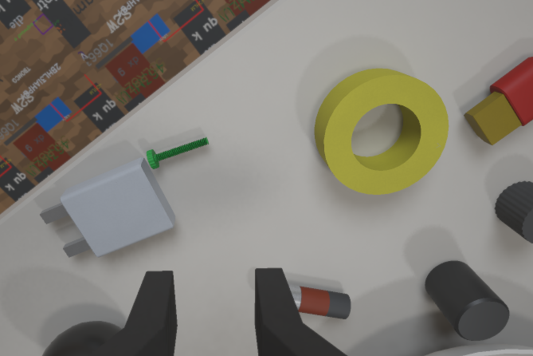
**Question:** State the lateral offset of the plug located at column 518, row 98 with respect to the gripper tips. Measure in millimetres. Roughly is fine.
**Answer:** 139 mm to the right

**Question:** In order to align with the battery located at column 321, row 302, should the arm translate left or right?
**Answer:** right

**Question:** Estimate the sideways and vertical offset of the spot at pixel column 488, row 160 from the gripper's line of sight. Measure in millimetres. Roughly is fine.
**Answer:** 142 mm to the right, then 10 mm up

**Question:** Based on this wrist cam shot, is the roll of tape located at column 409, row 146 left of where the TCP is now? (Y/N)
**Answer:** N

